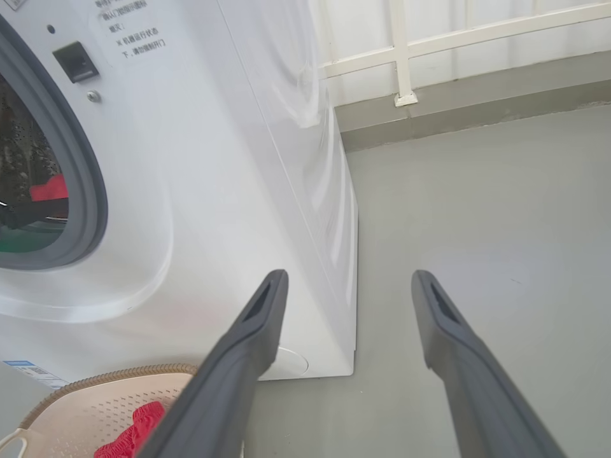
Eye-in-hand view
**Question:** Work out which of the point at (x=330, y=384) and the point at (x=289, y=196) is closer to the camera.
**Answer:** the point at (x=289, y=196)

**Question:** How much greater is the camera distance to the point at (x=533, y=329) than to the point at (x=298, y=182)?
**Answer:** around 8.4 cm

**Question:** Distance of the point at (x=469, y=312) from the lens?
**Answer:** around 44.4 cm

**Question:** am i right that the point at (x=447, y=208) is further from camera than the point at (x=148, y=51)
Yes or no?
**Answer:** yes

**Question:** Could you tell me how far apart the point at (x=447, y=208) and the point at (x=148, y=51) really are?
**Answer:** around 59.6 cm

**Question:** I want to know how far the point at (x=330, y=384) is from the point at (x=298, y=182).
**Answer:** around 29.7 cm

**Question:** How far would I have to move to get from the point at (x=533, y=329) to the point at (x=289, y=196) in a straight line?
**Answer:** around 38.3 cm

